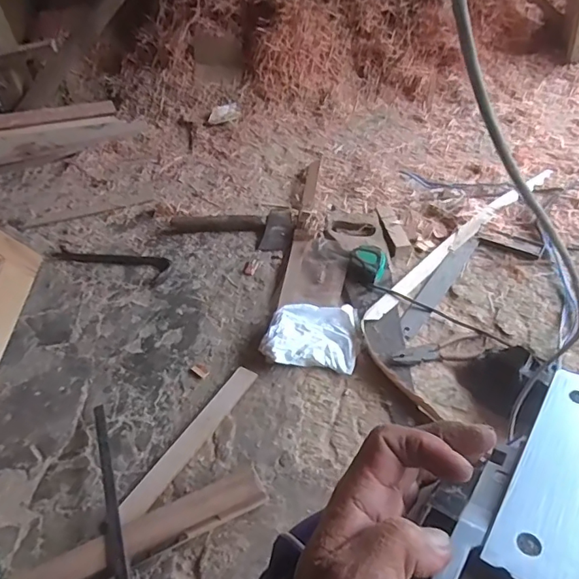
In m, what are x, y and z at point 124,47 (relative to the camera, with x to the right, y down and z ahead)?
(-0.559, -0.820, 1.628)

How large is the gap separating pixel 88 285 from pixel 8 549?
511 millimetres

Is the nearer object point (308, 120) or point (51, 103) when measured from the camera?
point (308, 120)

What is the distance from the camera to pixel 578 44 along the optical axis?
1.411 metres

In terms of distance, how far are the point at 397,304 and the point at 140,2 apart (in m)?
1.333

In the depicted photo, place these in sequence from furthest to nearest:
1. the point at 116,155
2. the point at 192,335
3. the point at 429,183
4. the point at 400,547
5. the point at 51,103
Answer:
the point at 51,103, the point at 116,155, the point at 429,183, the point at 192,335, the point at 400,547

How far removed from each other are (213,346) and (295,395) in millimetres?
183

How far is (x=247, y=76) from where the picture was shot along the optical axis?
5.013 feet

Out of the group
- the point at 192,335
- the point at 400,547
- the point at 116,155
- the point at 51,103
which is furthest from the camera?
the point at 51,103

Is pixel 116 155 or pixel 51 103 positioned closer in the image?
pixel 116 155

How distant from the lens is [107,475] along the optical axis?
0.681m

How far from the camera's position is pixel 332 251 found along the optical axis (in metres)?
0.972

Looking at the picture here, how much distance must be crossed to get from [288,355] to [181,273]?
34.2 centimetres

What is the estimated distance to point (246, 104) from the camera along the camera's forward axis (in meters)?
1.496

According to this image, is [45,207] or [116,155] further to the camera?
[116,155]

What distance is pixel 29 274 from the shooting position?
1030 millimetres

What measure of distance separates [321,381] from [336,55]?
112.9 cm

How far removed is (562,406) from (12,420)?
2.654 feet

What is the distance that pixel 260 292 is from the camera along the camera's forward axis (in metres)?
0.949

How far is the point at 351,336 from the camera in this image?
0.837m

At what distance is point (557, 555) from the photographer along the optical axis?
0.228m

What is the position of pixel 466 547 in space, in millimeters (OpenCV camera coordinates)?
(86, 126, 235)

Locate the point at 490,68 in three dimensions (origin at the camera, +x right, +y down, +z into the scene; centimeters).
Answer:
(62.3, -68.6, 149.1)
